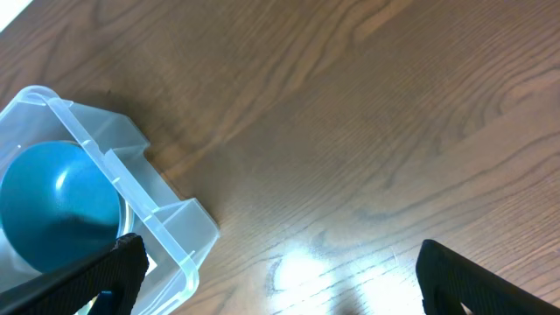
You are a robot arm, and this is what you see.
<question>What is the remaining forward travel for the fingers to reach the container located at (41,118)?</question>
<answer>9.6 inches</answer>
<question>If the hand keeps moving straight where it points, how far until the fingertips are level with the blue bowl located at (59,195)?</question>
<answer>10.7 inches</answer>
<question>In which direction and by how much should the end effector translate sideways to align with the container located at (41,118)?</question>
<answer>left 10.9 inches</answer>
